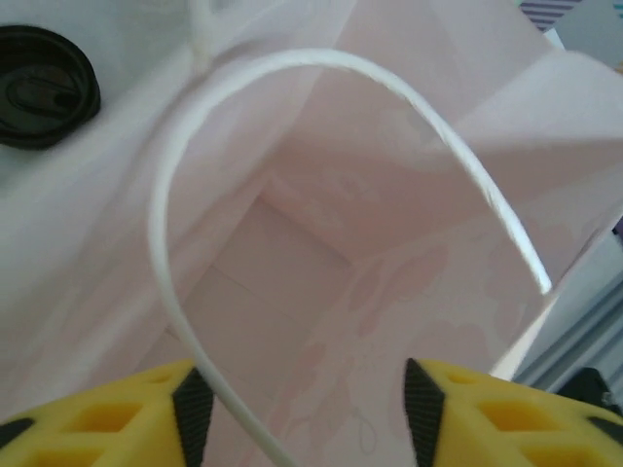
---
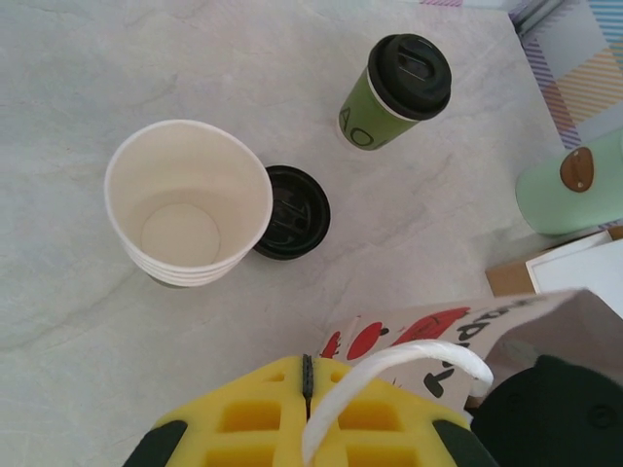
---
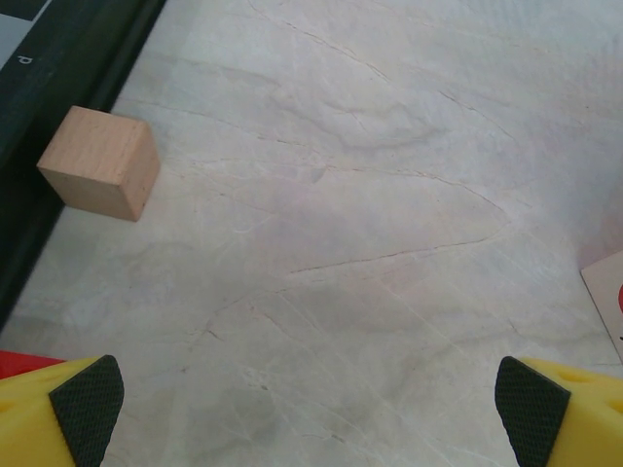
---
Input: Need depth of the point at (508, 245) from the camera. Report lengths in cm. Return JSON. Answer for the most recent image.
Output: {"estimate_cm": 18.9}
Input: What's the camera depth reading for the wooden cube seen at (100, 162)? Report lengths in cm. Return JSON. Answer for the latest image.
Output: {"estimate_cm": 13.7}
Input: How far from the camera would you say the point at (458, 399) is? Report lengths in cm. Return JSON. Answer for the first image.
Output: {"estimate_cm": 6.9}
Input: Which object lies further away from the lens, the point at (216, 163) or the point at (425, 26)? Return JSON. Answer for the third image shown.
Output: {"estimate": "point at (425, 26)"}
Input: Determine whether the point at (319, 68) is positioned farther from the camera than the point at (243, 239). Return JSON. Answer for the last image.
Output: {"estimate": true}
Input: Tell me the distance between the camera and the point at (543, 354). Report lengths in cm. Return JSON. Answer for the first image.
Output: {"estimate_cm": 40.6}
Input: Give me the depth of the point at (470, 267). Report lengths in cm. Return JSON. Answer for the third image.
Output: {"estimate_cm": 18.0}
